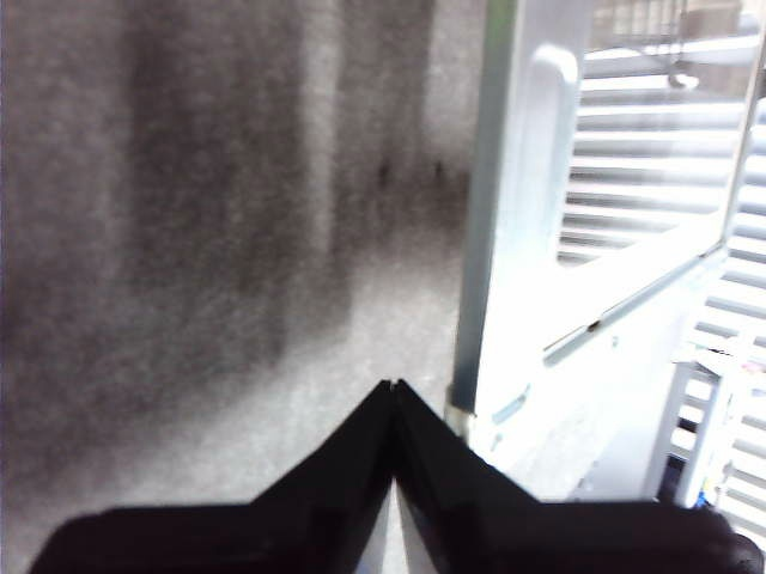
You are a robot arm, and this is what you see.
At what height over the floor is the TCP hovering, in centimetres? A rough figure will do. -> 4 cm
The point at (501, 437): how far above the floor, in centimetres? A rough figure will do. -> 6 cm
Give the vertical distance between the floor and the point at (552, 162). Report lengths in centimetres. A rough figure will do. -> 6 cm
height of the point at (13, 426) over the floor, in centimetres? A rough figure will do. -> 0 cm
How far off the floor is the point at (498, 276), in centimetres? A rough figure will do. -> 6 cm
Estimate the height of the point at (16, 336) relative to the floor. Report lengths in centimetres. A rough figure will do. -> 0 cm
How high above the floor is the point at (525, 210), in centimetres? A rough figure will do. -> 6 cm
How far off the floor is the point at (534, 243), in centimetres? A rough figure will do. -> 6 cm
